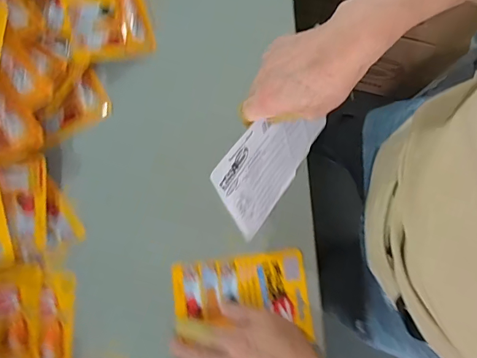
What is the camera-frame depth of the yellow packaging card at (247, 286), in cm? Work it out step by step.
Edges: (172, 294), (308, 294)
Real span across the line of sight ≈ 16.5 cm
Span in pixels = 308 - 172 = 136 px
Focal length ≈ 400 px
Distance from the camera = focal length * real span / span in pixels = 400 * 16.5 / 136 = 48.5 cm
